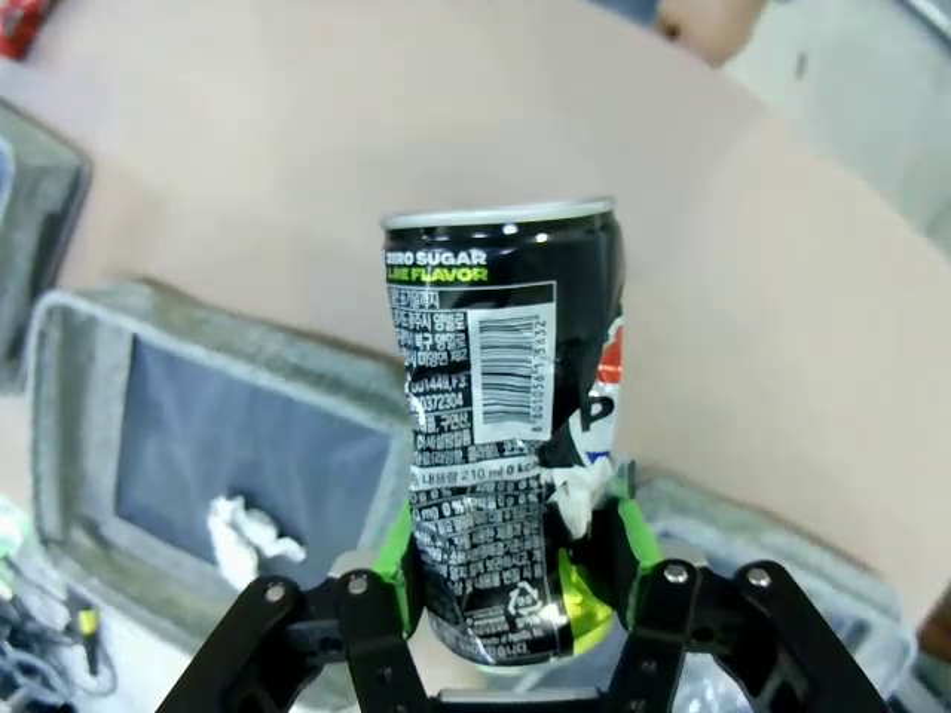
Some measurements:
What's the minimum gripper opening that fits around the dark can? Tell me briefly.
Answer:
Maybe 0.044 m.
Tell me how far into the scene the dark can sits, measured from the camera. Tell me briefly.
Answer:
Close to 0.100 m.
